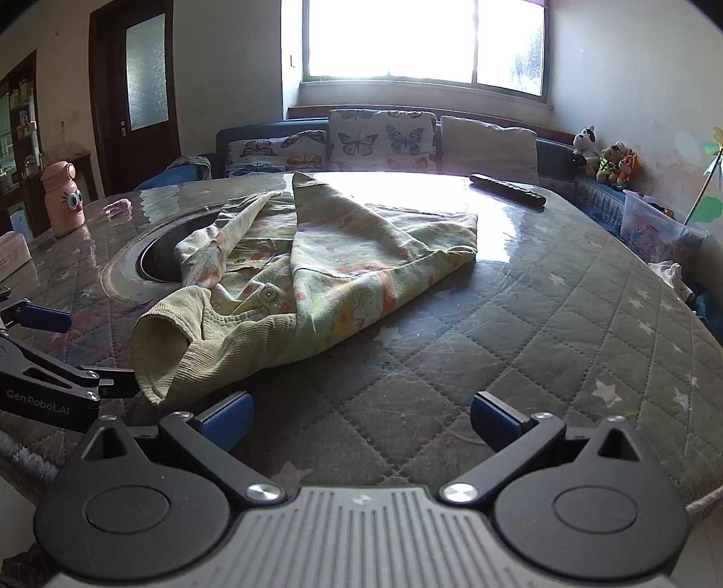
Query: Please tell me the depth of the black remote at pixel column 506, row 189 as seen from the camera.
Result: The camera is 555 mm from the black remote at pixel column 506, row 189.
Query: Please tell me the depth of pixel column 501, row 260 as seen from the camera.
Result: The camera is 332 mm from pixel column 501, row 260.
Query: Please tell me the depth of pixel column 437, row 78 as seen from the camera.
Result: The camera is 2182 mm from pixel column 437, row 78.
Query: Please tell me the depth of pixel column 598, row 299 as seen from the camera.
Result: The camera is 277 mm from pixel column 598, row 299.
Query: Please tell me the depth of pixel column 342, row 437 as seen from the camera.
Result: The camera is 167 mm from pixel column 342, row 437.
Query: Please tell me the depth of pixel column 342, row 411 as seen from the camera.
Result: The camera is 182 mm from pixel column 342, row 411.
